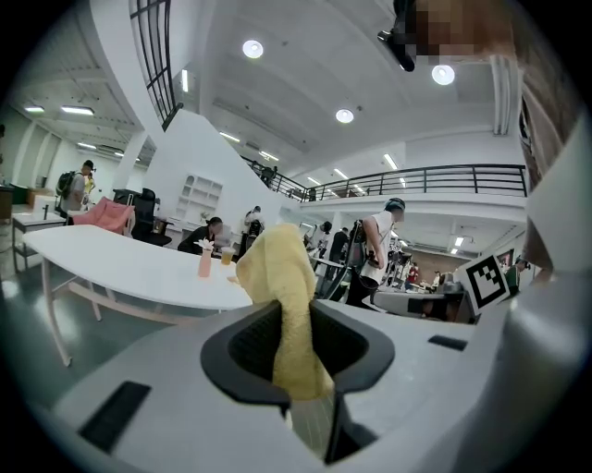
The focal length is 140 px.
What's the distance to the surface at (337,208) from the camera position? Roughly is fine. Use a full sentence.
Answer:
Looking through the camera, the surface at (337,208) is about 5.0 meters away.
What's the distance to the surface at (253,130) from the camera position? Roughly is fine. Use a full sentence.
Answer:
Looking through the camera, the surface at (253,130) is about 6.2 meters away.
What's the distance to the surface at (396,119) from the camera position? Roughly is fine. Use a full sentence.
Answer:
Looking through the camera, the surface at (396,119) is about 3.3 meters away.
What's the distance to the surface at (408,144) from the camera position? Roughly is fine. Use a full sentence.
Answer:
Looking through the camera, the surface at (408,144) is about 3.2 meters away.
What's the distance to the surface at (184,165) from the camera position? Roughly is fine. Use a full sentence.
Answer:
Looking through the camera, the surface at (184,165) is about 2.7 meters away.
